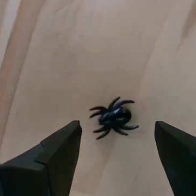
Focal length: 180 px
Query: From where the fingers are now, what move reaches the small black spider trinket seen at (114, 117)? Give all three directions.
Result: 3 millimeters left, then 1 millimeter up, then 16 millimeters forward
